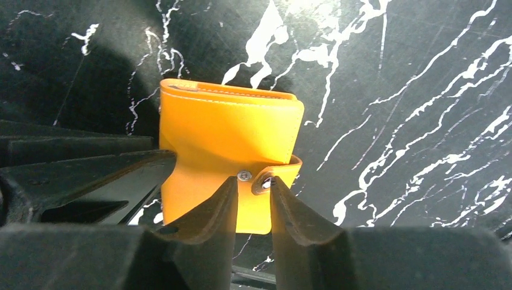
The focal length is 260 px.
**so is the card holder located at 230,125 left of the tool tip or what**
yes

